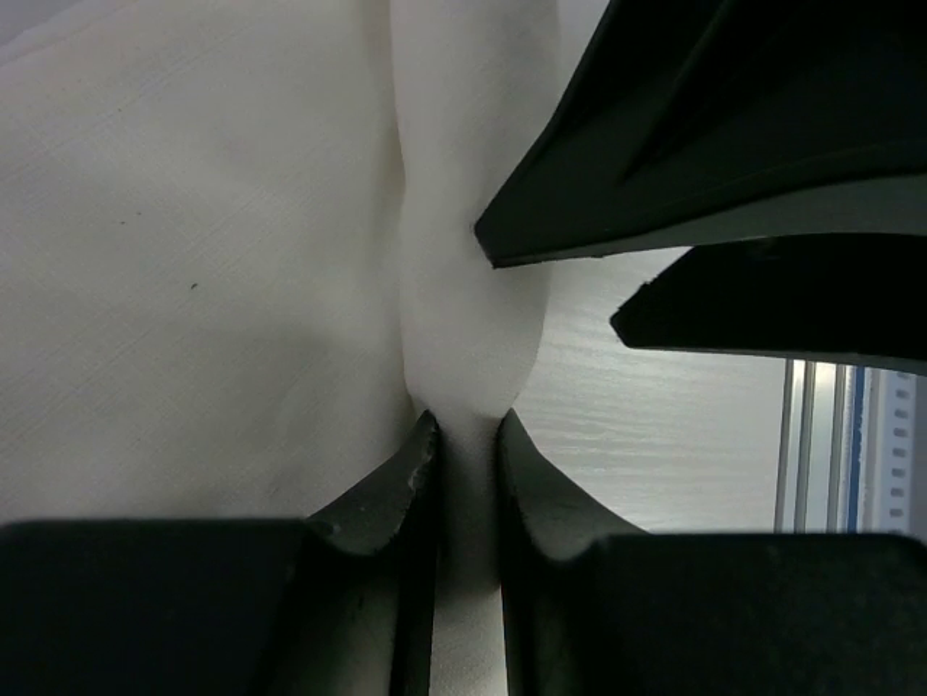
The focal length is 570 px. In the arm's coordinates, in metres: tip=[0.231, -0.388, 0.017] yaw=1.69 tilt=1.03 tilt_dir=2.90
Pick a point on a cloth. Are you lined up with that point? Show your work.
Cloth: pixel (246, 184)
Going straight down, the gripper lands at: (465, 421)
Offset right in the picture ≈ -0.054 m
Offset up in the picture ≈ 0.057 m
Picture right, in the arm's axes = (cos(yaw), sin(yaw)) = (cos(1.69), sin(1.69)) = (-0.119, 0.993)
Picture up, in the arm's axes = (-sin(yaw), cos(yaw)) = (-0.993, -0.119)
Move = offset right × picture right + offset up × picture up = -0.054 × (-0.119, 0.993) + 0.057 × (-0.993, -0.119) = (-0.050, -0.060) m
Goal = tip + move = (0.231, -0.388) + (-0.050, -0.060) = (0.181, -0.448) m
Distance to move = √((-0.050)² + (-0.060)²) = 0.078 m
Lined up (within 0.02 m)? 0.078 ≥ 0.02, so no
